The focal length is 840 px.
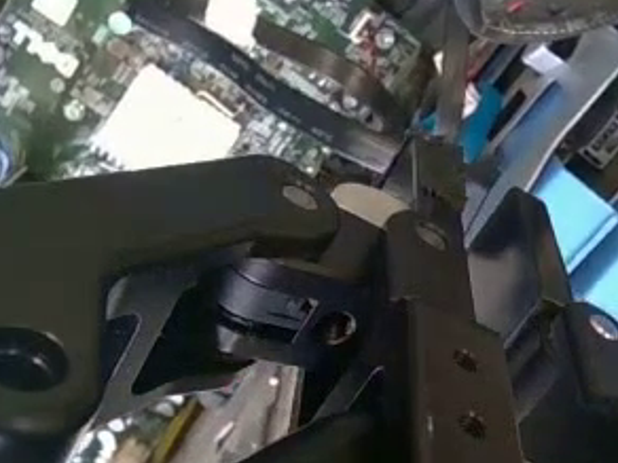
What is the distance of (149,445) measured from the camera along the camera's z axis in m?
0.407

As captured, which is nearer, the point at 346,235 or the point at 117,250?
the point at 117,250

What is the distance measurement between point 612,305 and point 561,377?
0.124 m

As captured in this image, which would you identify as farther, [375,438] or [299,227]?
[299,227]

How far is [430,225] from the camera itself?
122 mm

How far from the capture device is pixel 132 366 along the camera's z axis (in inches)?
3.78

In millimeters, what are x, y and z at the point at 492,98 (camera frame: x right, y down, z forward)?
(59, -43, 267)

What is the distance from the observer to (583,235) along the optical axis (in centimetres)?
21.1

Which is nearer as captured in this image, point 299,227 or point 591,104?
point 299,227

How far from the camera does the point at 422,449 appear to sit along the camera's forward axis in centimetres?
7.5

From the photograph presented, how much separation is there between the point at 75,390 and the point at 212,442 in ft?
0.938

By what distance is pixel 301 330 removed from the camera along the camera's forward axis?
10.9 centimetres

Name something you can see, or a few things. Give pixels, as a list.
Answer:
- black wire (451, 89)

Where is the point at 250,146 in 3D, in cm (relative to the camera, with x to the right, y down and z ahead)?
(-2.3, -3.5, 35.1)

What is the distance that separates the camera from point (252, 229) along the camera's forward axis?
10.1cm

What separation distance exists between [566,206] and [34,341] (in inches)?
6.38

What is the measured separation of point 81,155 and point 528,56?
19.3 centimetres

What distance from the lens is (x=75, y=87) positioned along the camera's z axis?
1.141 feet
